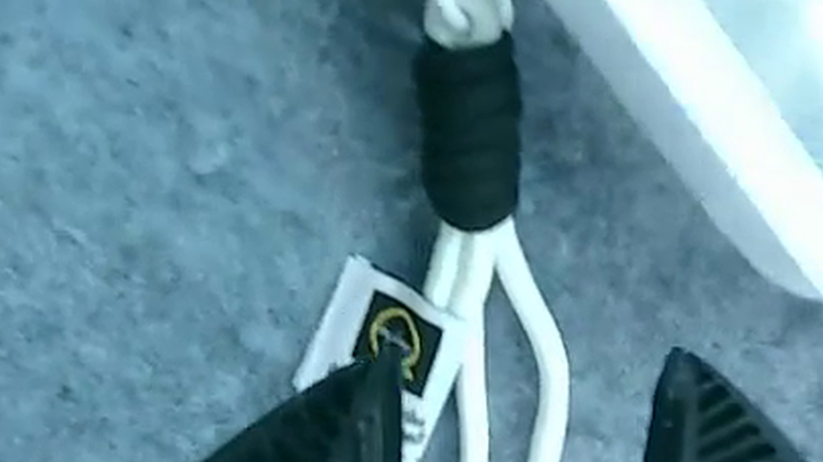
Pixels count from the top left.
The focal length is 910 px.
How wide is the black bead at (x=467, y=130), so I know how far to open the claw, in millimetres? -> around 17 mm
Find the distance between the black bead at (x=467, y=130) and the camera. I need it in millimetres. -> around 152 mm
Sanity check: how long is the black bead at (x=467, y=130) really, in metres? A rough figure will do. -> around 0.03 m
